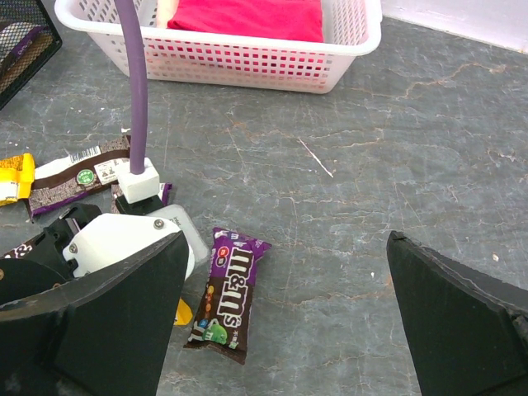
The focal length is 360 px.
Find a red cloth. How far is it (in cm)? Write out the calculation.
Position in the image: (285, 20)
Edge pixels: (169, 21), (322, 21)
Size in pixels = 322 - 169 = 153 px
Physical size ~ 19.8 cm
Distance = focal length * physical size / size in pixels = 360 * 19.8 / 153 = 46.6 cm
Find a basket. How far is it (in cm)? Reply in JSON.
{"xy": [2, 40], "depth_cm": 42.5}
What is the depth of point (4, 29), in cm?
42.9
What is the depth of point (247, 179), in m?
0.41
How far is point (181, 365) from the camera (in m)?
0.31
